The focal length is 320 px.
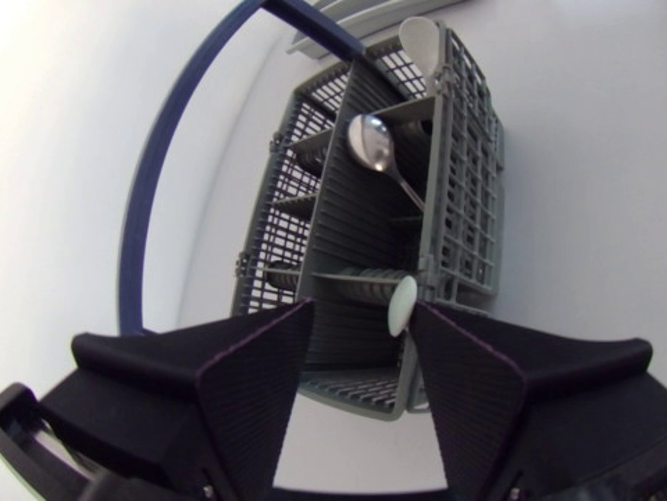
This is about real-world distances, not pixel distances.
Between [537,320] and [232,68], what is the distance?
826 mm

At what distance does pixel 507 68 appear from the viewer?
0.758 ft

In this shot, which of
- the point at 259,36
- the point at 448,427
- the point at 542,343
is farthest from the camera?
the point at 259,36

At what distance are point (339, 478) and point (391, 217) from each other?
0.823 ft

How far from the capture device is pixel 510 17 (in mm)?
235

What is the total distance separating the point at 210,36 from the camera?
0.384 ft

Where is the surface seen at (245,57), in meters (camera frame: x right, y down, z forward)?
(-0.248, -0.505, 0.706)

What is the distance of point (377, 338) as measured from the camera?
22.6 centimetres

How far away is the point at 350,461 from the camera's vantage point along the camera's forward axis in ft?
0.813

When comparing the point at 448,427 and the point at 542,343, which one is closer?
the point at 542,343

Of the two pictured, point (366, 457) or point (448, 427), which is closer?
point (448, 427)

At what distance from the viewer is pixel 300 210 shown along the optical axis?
0.234m

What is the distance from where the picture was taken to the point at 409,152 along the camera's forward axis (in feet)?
0.641

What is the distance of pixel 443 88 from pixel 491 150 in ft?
0.253

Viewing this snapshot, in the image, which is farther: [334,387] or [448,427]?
[334,387]

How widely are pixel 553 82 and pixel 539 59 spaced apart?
0.115 ft

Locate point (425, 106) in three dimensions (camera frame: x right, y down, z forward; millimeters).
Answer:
(50, -79, 156)

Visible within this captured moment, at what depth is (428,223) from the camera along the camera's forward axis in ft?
0.430

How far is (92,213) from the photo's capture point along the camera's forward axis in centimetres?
50.1

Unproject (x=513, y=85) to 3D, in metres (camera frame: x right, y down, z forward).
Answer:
(0.162, -0.149, 0.225)

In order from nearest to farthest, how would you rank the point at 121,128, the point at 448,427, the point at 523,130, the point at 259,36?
the point at 448,427
the point at 523,130
the point at 121,128
the point at 259,36

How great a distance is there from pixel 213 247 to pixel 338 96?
1.390 ft

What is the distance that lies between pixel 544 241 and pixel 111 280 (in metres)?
0.707
